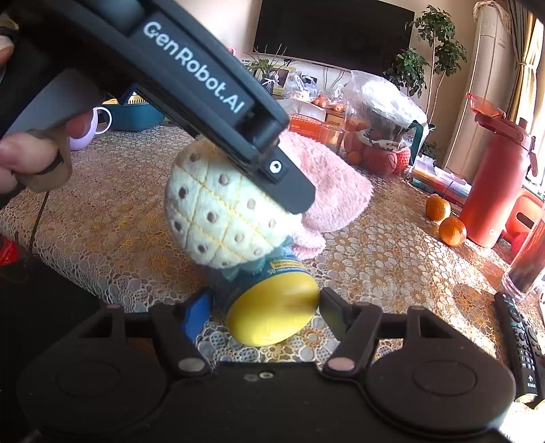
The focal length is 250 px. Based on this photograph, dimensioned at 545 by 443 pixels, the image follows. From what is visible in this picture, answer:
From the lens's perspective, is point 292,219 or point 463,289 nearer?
point 292,219

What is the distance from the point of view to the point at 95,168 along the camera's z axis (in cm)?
33.8

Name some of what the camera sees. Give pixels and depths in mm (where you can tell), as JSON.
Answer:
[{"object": "pink cloth", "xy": [326, 191]}, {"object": "yellow cap", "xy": [273, 313], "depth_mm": 115}, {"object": "dotted cream plush", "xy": [218, 218], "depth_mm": 99}]

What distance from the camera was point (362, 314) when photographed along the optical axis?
3.40 inches

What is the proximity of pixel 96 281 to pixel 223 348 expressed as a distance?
0.417 feet

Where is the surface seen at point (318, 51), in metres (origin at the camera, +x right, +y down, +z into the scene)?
(0.390, -1.367, 1.533)

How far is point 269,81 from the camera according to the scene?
1.732 metres

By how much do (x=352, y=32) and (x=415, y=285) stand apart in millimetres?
1941

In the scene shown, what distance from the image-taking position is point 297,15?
1.417 m

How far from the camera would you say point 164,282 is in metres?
0.191

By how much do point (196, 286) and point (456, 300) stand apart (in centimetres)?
27.7

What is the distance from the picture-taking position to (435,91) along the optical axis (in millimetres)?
1267

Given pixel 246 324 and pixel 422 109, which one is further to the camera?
pixel 422 109

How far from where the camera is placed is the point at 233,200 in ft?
0.323

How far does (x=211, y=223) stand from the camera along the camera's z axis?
0.099 m

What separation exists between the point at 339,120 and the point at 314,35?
0.751 meters

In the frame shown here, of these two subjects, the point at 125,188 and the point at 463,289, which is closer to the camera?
the point at 463,289

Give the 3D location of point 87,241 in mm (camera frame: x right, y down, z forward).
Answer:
(-181, 9, 209)
